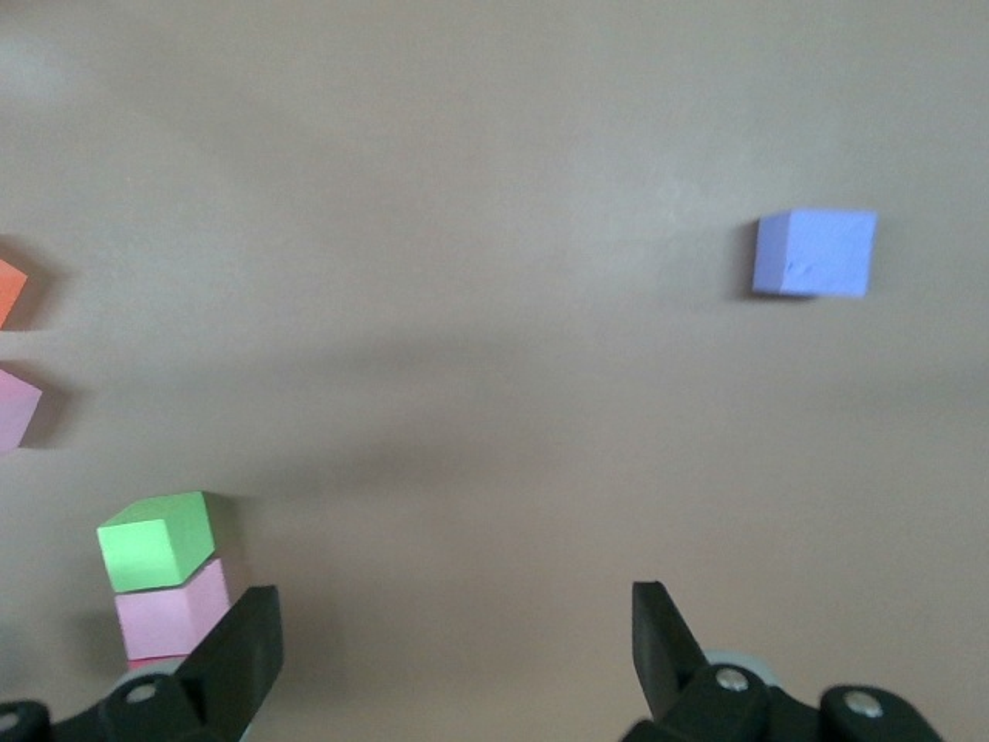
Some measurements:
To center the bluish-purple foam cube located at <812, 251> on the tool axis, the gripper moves 0.237 m right and 0.116 m up.
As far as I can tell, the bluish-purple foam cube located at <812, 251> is 0.425 m from the camera.
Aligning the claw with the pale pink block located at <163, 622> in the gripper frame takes 0.255 m left and 0.174 m down.
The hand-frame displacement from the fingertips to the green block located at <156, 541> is 0.260 m left, 0.110 m down and 0.302 m forward.
